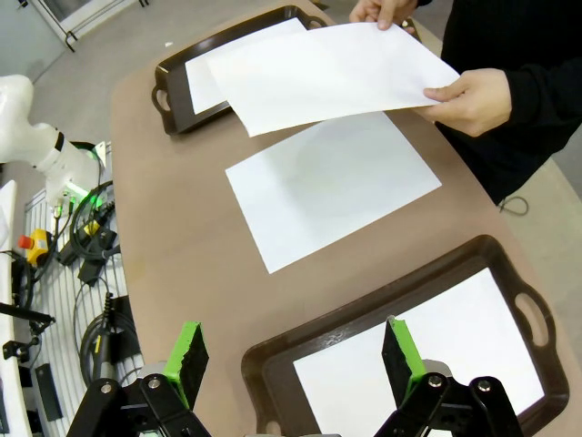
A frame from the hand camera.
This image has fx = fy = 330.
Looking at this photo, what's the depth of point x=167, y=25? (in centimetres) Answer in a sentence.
Looking through the camera, point x=167, y=25 is about 246.6cm away.
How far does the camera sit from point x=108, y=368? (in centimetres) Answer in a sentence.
From the lens, point x=108, y=368 is about 56.9cm away.
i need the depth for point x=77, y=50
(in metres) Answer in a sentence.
From the lens, point x=77, y=50 is about 2.874m away.
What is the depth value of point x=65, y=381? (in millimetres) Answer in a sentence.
From the lens, point x=65, y=381 is about 615mm away.
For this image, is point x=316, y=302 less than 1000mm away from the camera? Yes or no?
Yes.
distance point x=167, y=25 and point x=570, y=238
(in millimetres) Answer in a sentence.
A straight line from point x=167, y=25 to point x=570, y=238 would be 3404mm long.
